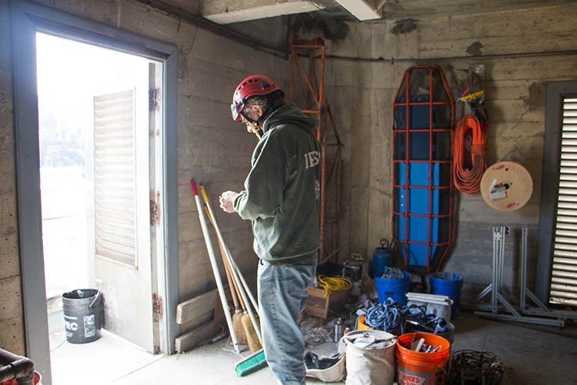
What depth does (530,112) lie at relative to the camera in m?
4.69

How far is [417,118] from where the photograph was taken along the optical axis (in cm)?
507

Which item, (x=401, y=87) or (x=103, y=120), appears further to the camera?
(x=401, y=87)

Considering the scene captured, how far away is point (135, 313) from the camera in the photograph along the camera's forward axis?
149 inches

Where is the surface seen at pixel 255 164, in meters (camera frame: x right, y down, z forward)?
(-0.18, -0.16, 2.26)

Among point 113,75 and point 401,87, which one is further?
point 401,87

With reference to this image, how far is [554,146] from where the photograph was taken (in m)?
4.59

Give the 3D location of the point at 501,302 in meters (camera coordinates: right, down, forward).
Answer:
(2.36, 1.21, 4.51)

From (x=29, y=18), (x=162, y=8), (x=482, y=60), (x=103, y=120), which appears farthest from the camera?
(x=482, y=60)

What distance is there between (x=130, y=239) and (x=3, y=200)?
4.96ft

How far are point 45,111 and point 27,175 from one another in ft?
20.5

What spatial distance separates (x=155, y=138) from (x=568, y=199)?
4439mm

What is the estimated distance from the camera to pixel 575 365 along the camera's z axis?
3492mm

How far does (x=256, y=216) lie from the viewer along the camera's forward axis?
2316 millimetres

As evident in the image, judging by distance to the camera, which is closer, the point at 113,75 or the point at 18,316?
the point at 18,316

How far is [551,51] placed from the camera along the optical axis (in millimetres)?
4582

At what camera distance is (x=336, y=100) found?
5430 millimetres

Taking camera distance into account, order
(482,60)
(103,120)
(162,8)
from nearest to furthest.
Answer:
1. (162,8)
2. (103,120)
3. (482,60)

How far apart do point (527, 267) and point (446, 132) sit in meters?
1.85

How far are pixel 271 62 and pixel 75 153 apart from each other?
5.57m

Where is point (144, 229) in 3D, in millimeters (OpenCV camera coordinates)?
(-1268, 328, 3582)

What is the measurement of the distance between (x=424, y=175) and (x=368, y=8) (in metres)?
2.30

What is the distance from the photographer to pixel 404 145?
17.0 ft
